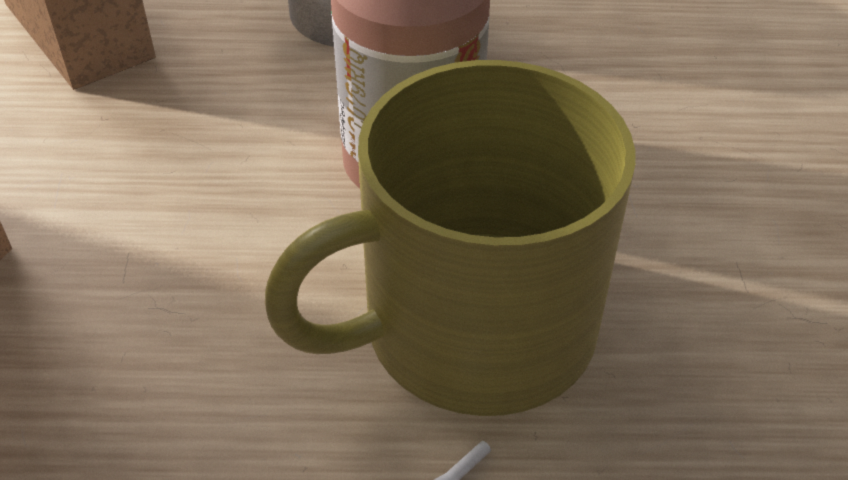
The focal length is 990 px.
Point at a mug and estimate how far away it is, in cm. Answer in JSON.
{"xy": [463, 288], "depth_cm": 28.9}
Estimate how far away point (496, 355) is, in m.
0.311
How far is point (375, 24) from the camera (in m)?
0.344
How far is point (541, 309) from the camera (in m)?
0.298
